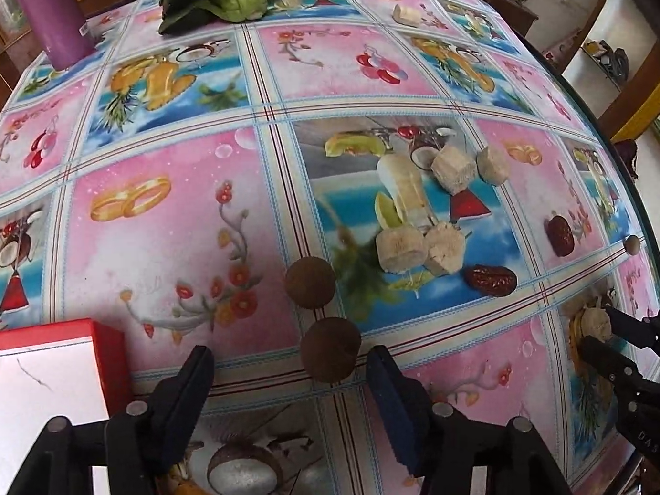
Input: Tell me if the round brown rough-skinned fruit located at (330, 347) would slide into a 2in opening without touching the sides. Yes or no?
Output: yes
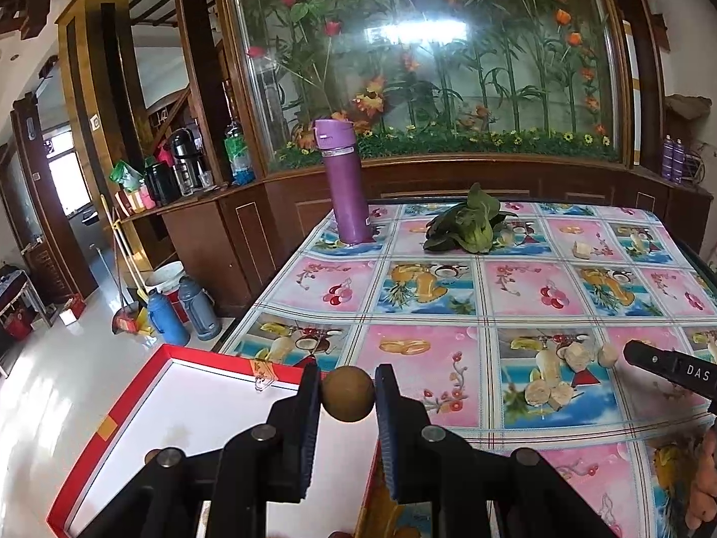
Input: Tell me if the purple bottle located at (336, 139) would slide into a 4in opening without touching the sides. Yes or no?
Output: yes
